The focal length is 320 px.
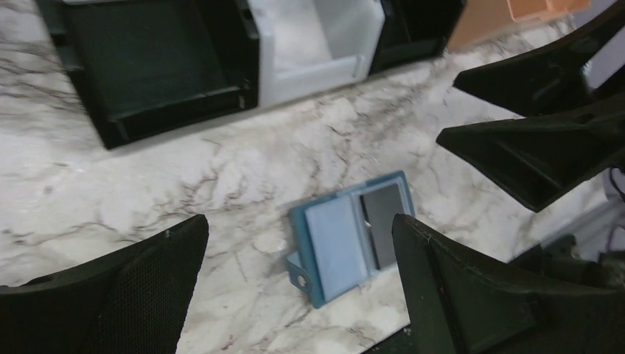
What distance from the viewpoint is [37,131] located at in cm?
22.7

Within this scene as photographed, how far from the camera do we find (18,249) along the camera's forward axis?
22.0cm

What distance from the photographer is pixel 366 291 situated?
0.354 metres

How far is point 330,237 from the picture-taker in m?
0.318

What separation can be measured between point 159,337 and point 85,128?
0.683 ft

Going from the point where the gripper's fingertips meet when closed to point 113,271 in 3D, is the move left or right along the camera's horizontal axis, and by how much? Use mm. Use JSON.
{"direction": "left", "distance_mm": 44}

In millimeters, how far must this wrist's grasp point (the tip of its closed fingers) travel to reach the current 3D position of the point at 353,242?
196

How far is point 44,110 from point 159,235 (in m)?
0.197

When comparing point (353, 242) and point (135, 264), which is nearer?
point (135, 264)

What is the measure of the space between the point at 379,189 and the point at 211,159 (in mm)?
179

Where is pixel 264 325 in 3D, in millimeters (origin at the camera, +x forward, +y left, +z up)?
(299, 48, -135)

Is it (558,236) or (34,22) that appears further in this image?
(558,236)

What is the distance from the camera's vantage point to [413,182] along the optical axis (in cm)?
39.2

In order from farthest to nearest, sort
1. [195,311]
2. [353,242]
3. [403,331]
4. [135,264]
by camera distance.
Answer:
[403,331] > [353,242] > [195,311] > [135,264]

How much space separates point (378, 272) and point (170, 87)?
0.895ft

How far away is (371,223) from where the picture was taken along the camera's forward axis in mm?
344

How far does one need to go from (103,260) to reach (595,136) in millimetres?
237

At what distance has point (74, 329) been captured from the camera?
6.5 cm

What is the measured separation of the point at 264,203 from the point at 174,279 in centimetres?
19.2

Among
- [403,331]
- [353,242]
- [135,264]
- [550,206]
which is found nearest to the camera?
[135,264]

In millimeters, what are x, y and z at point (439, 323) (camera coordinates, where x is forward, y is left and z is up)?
(95, -37, -43)

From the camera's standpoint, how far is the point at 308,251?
0.304 metres

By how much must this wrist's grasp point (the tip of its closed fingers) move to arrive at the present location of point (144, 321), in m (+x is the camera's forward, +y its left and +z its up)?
(-0.058, 0.042, -0.022)

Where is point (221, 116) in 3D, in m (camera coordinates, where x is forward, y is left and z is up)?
(0.264, 0.078, 0.053)

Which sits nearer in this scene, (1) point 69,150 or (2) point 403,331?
(1) point 69,150

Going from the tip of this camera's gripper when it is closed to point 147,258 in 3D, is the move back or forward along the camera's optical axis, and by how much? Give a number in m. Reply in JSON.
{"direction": "back", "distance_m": 0.056}

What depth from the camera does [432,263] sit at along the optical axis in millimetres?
101
